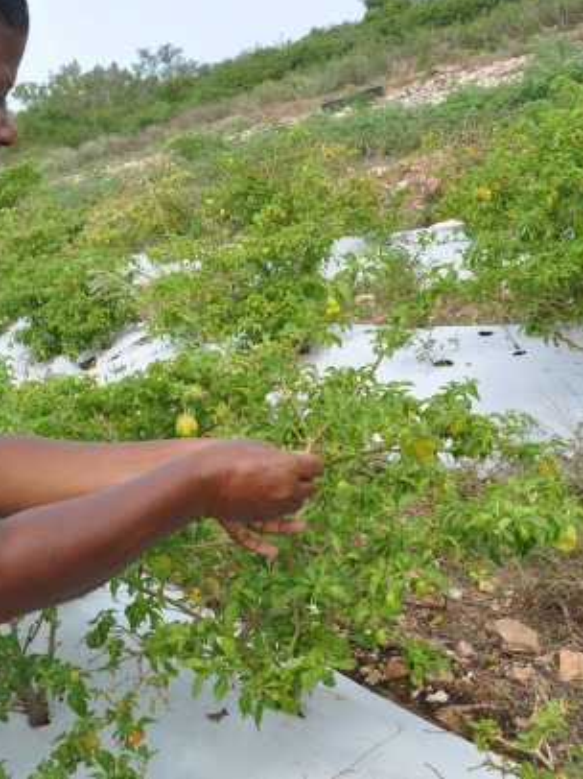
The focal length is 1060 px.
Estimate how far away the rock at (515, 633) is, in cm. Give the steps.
Endpoints: (491, 623), (539, 652)
Physical size ≈ 14.8 cm
Apparent size = √((539 − 491)² + (652 − 623)²) = 56 px
Depth = focal length × physical size ÷ apparent size = 1060 × 14.8 ÷ 56 = 280.1 cm
